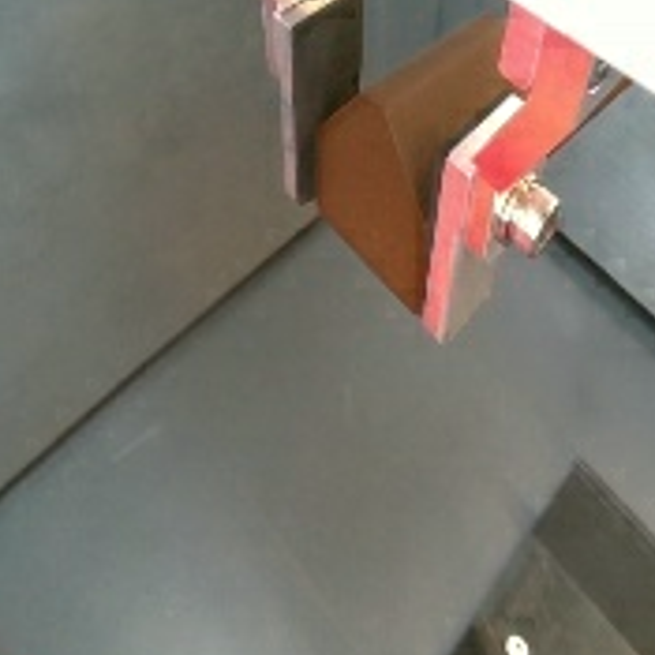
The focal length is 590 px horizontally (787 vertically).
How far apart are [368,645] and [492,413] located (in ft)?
0.42

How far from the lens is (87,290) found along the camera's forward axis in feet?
1.08

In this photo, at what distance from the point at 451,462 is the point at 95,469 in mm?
202

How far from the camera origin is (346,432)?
0.34 meters

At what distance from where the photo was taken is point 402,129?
12.8cm

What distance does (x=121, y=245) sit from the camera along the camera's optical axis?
1.111 feet

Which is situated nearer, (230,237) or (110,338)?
(110,338)

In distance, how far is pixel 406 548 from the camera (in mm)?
314

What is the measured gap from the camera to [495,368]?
36.5 cm

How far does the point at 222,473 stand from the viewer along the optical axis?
1.083 feet

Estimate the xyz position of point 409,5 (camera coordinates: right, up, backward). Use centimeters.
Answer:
(6.0, 17.6, -42.9)

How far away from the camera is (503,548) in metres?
0.32

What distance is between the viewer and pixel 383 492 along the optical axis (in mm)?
328

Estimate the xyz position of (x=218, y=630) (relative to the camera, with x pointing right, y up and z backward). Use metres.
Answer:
(-0.055, -0.115, -0.294)

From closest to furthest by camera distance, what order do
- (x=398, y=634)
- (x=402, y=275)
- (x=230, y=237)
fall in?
1. (x=402, y=275)
2. (x=398, y=634)
3. (x=230, y=237)

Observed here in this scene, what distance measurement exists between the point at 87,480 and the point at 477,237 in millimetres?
279

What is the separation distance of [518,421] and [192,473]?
19.3 centimetres

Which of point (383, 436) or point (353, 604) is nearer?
point (353, 604)

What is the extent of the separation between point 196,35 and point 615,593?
32.8 centimetres

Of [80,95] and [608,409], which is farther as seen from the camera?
[608,409]

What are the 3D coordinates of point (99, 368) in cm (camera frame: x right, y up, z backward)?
(-13.0, -1.8, -33.7)

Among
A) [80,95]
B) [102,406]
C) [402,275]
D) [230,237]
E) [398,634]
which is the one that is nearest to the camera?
[402,275]

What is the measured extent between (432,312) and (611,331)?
0.30 meters
